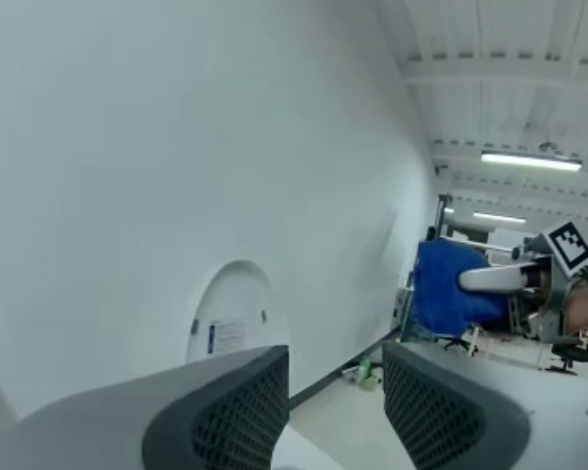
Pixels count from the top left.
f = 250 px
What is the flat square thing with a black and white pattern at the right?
A printed marker tag
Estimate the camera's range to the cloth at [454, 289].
252 mm
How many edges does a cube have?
Twelve edges
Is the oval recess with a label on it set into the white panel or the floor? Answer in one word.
Panel
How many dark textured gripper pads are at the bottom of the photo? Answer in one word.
Two
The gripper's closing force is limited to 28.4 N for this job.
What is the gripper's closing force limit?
The closing force limit is 28.4 N.
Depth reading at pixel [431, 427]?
71 mm
